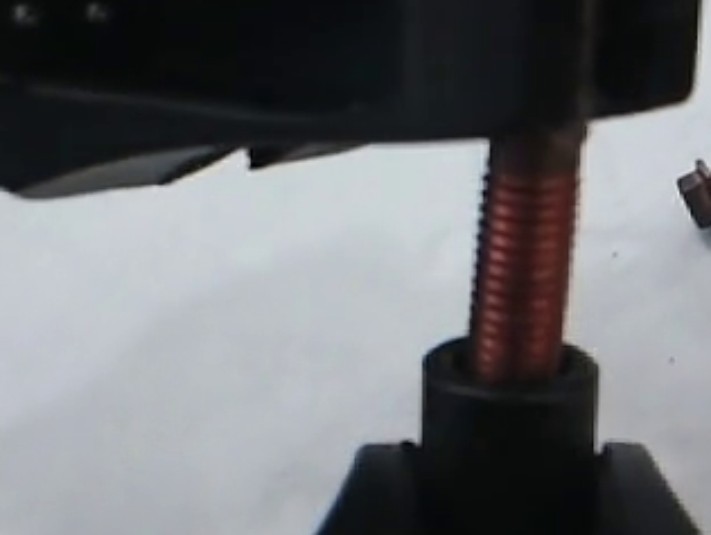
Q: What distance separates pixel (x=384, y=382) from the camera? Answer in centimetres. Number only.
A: 34.0
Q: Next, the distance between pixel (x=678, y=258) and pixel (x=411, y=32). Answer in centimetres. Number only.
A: 22.8
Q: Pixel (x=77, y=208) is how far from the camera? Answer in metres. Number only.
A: 0.559
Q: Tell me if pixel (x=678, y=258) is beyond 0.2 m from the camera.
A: Yes
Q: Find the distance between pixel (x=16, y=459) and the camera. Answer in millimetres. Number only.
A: 429
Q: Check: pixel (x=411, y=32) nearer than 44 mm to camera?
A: No
